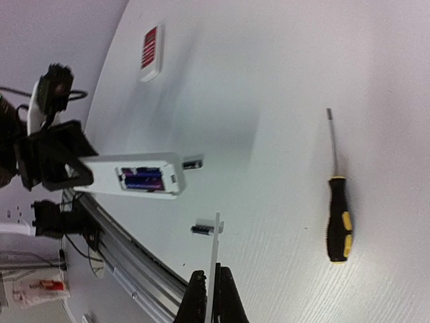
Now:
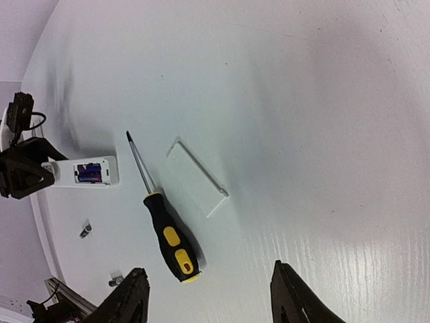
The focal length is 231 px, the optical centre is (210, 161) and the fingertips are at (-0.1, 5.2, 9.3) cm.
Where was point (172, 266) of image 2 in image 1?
[335, 248]
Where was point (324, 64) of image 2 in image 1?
out of view
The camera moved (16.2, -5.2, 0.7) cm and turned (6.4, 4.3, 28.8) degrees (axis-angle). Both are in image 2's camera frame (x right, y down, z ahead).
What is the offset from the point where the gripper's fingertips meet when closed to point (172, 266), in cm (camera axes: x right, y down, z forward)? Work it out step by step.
In image 1: (335, 248)
Lens distortion: too large to triangulate
Depth ≈ 17.8 cm
Right of the camera ≈ -3.2 cm
Down from the camera ≈ 8.7 cm
From the fingertips = (right, down, depth) - fingertips = (-3.2, 8.7, 17.8) - (-0.1, 5.2, 9.3) = (-3.1, 3.5, 8.5) cm
Between the fingers? no
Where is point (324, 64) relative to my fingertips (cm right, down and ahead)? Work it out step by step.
In image 1: out of view, so can't triangulate
Depth ≈ 11.9 cm
Right of the camera ≈ 6.9 cm
Down from the camera ≈ -5.9 cm
From the fingertips = (right, down, depth) - fingertips = (6.9, -5.9, 11.9) - (-0.1, 5.2, 9.3) = (7.0, -11.1, 2.6) cm
Between the fingers? no
